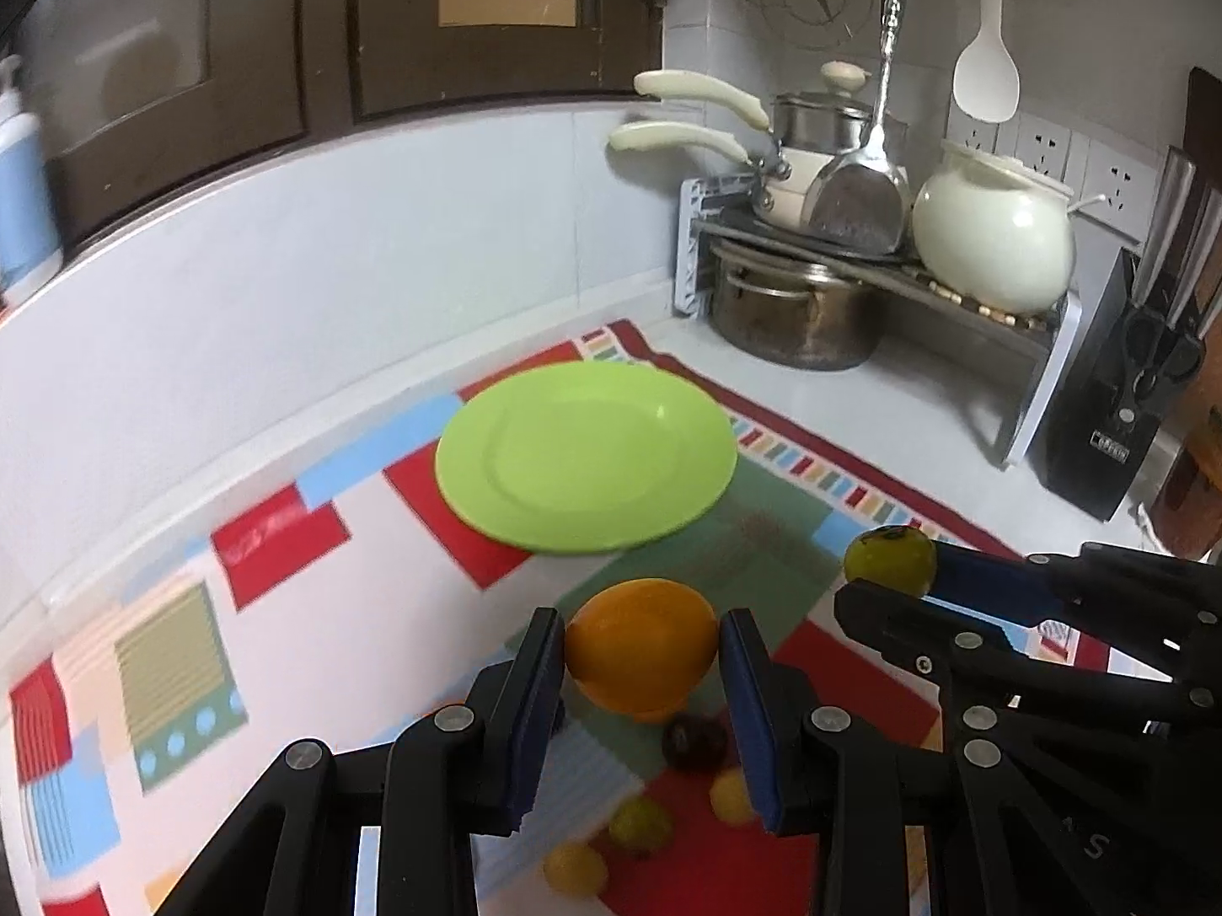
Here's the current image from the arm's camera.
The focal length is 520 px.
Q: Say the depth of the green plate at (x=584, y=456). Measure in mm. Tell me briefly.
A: Close to 383 millimeters.
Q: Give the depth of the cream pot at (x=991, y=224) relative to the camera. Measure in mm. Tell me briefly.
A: Approximately 289 millimeters.
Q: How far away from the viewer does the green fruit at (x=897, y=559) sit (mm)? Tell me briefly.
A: Roughly 144 millimeters.
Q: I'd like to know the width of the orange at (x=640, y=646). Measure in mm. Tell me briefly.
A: Looks like 31 millimeters.
